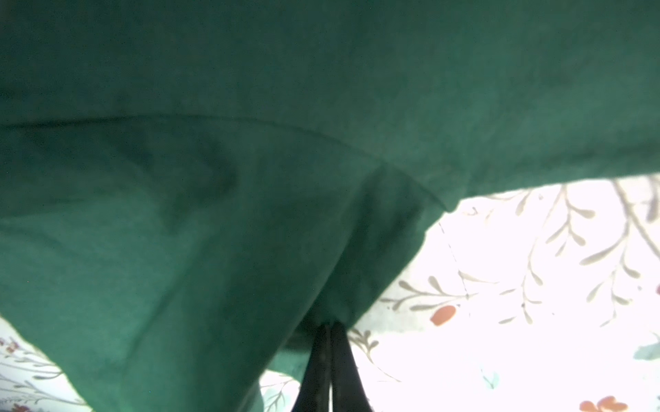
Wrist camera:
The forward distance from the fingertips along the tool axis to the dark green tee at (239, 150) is 8 mm.
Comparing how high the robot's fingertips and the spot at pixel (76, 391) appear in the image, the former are higher.
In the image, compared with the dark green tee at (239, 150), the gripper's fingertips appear lower.
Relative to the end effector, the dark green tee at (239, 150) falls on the left.
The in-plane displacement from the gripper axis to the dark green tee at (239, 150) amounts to 26 mm to the left and 70 mm up.
